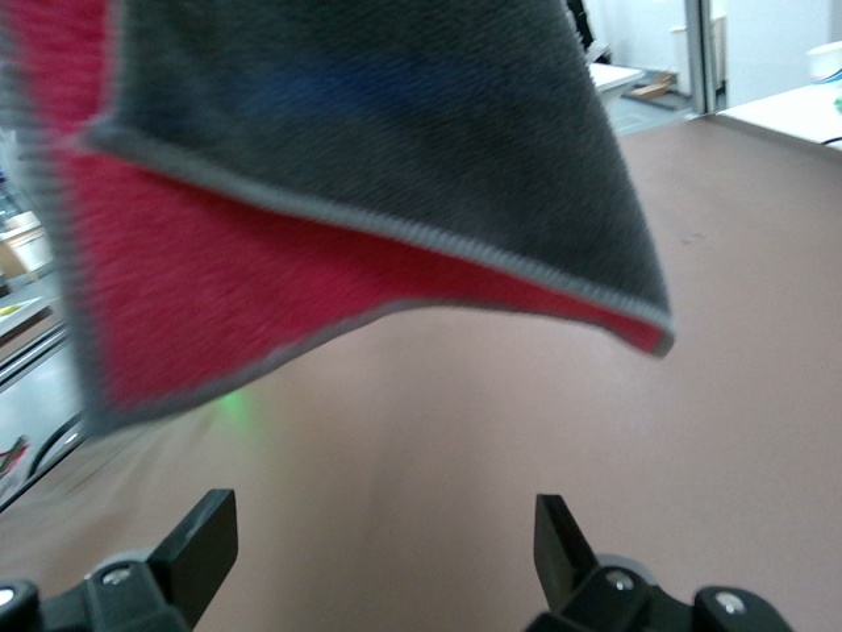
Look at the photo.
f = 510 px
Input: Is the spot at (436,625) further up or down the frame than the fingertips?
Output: Down
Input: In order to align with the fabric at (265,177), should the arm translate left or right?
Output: Left
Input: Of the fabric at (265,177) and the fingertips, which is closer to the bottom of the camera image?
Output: The fingertips
